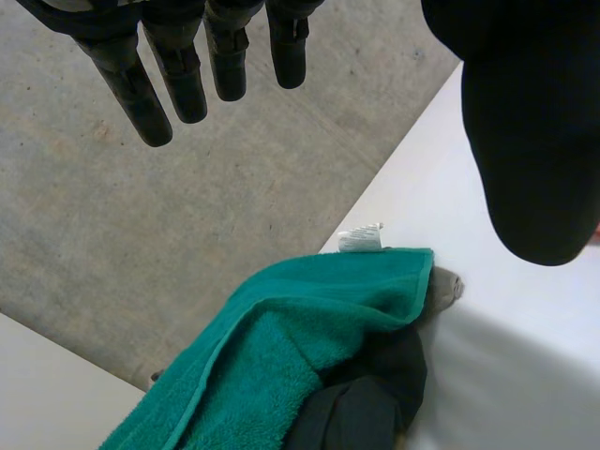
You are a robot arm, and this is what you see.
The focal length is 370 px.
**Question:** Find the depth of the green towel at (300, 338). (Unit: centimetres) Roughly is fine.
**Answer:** Around 27 cm.

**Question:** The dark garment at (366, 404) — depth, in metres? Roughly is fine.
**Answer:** Around 0.23 m.

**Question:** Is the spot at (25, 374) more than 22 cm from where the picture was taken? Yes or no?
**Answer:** Yes.

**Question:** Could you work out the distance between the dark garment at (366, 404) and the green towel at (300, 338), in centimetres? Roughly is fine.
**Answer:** Around 7 cm.

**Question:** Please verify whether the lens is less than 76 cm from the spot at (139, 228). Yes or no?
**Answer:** Yes.

